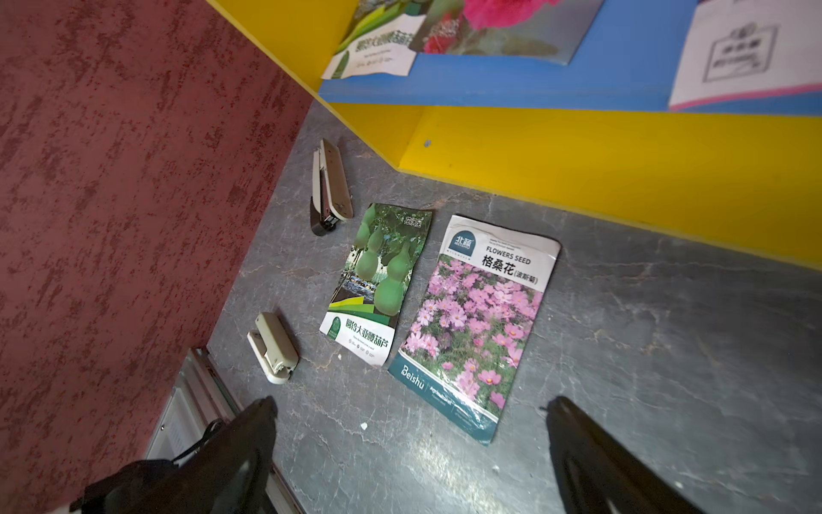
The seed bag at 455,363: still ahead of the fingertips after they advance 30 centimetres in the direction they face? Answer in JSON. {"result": false}
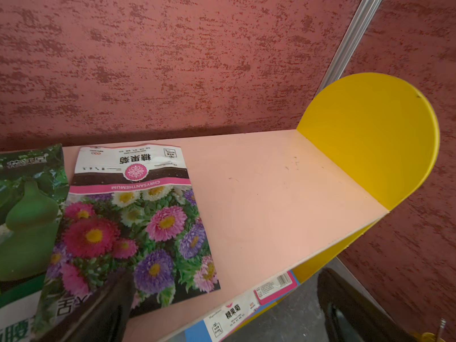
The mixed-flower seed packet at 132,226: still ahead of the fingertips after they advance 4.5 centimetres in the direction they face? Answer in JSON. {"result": true}
